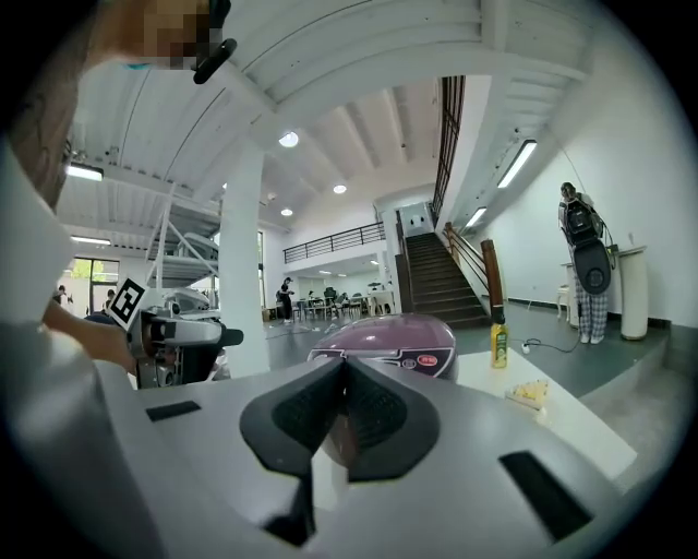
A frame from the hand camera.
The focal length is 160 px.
<question>Do you think point column 344, row 214 or point column 285, row 142 is closer to the camera?
[1] point column 285, row 142
[2] point column 344, row 214</question>
<answer>[1] point column 285, row 142</answer>
<question>Distance of point column 354, row 290 from the lens?
[1] 8.04 meters
[2] 13.03 meters
[3] 21.12 meters</question>
<answer>[1] 8.04 meters</answer>
<question>Judging from the image, how far is point column 447, row 209 from point column 431, row 190?
[1] 6.01 meters
[2] 3.73 meters</question>
<answer>[2] 3.73 meters</answer>
<question>dist point column 354, row 290 to point column 344, row 214?
[1] 3.71 meters
[2] 7.07 meters</question>
<answer>[1] 3.71 meters</answer>
<question>Tell me by how much point column 431, row 190 is farther from the camera than point column 252, row 270.
[1] 5.13 meters
[2] 2.78 meters</question>
<answer>[1] 5.13 meters</answer>
<question>Would you say point column 220, row 278 sits under 0.6 meters away from the camera?
[1] No
[2] Yes</question>
<answer>[1] No</answer>
<question>What is the distance between the camera and point column 447, row 209?
[1] 3.52 meters
[2] 7.62 meters
[3] 1.63 meters
[4] 16.47 meters</question>
<answer>[1] 3.52 meters</answer>
<question>I need the actual distance from point column 285, row 142 to point column 252, row 270, not the on-screen one.
[1] 9.58 meters
[2] 4.80 meters</question>
<answer>[2] 4.80 meters</answer>
